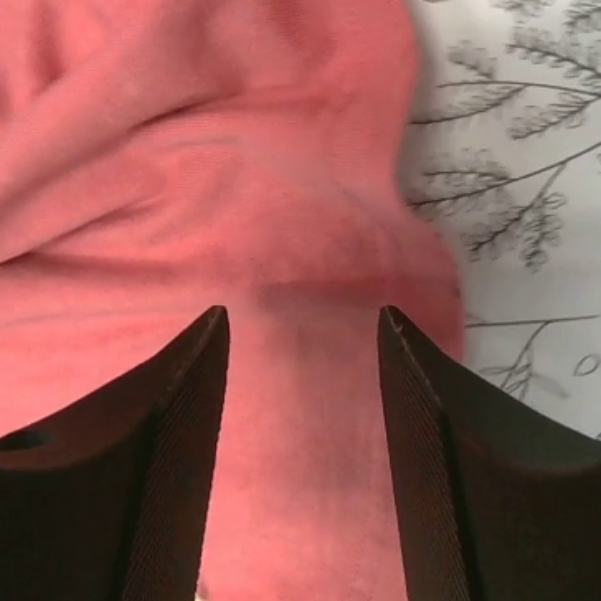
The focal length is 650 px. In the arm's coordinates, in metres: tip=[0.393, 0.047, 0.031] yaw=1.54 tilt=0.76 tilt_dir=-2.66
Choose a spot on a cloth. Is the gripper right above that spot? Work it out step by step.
Cloth: pixel (99, 73)
Spot straight below the gripper: (333, 298)
Error right in the image ≈ -0.054 m
Error up in the image ≈ 0.056 m
Image right, in the arm's axes = (cos(yaw), sin(yaw)) = (cos(1.54), sin(1.54)) = (0.031, 1.000)
Image up, in the arm's axes = (-sin(yaw), cos(yaw)) = (-1.000, 0.031)
Move = error right * image right + error up * image up = -0.054 * (0.031, 1.000) + 0.056 * (-1.000, 0.031) = (-0.058, -0.052) m
Target = tip + move = (0.393, 0.047) + (-0.058, -0.052) = (0.335, -0.005) m
Distance to move = sqrt((-0.058)^2 + (-0.052)^2) = 0.078 m
Lined up (within 0.02 m)? 0.078 >= 0.02, so no
